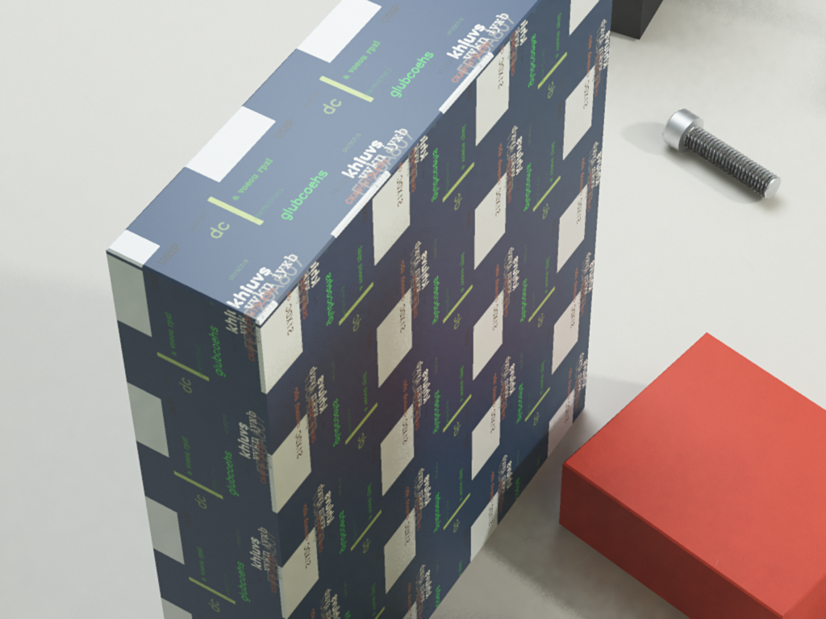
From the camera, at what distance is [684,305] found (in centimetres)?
110.0

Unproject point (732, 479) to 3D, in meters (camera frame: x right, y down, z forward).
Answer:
(0.128, 0.068, 0.984)

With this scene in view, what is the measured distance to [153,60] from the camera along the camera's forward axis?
1205mm

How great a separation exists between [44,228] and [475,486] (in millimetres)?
273

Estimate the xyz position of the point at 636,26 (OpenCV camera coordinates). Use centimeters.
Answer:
(10.9, -13.8, 120.2)

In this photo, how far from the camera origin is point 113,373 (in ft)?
3.537

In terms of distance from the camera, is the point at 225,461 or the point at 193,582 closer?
the point at 225,461

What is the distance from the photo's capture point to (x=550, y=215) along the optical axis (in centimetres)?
92.0

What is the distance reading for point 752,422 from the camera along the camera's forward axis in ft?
3.289

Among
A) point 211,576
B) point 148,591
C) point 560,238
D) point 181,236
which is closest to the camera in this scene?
point 181,236

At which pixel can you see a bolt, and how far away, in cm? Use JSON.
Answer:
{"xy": [718, 152], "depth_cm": 114.3}

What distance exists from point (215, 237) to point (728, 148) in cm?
44.4

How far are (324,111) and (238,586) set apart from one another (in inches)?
6.93

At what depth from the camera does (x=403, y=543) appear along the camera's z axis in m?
0.928

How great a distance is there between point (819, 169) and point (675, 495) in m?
0.238

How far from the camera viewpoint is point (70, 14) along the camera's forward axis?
1227 millimetres

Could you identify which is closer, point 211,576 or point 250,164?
point 250,164

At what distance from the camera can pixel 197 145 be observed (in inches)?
45.96
